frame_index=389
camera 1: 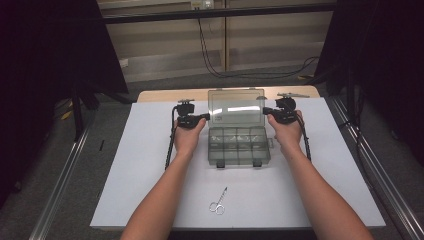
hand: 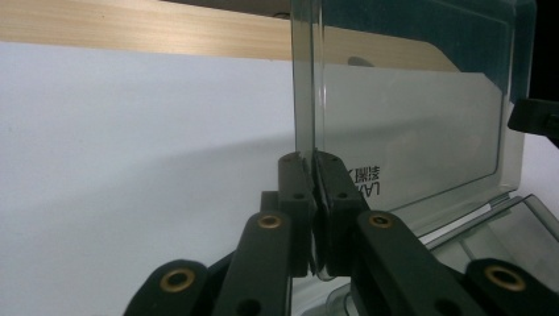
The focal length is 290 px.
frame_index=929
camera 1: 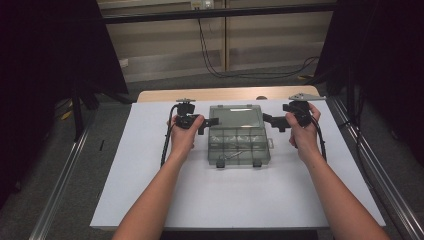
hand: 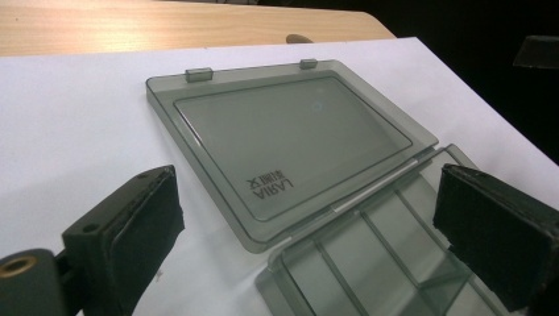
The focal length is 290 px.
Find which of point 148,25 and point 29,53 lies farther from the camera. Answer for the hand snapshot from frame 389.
point 148,25
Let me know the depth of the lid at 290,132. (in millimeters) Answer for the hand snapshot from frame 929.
around 227 millimeters
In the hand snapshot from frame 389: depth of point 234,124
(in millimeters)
around 185 millimeters
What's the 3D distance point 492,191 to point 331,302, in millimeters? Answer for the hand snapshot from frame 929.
around 118 millimeters
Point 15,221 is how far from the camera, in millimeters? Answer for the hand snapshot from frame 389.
around 111 millimeters
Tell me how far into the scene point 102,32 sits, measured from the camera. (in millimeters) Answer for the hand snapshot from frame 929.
around 237 millimeters
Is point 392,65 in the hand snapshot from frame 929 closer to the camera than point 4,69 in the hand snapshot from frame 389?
nope
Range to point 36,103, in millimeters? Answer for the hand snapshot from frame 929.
around 157 millimeters
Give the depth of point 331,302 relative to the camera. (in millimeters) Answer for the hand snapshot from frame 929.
around 160 millimeters
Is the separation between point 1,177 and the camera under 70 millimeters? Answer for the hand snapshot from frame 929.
nope
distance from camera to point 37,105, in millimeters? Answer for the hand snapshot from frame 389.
around 140 millimeters
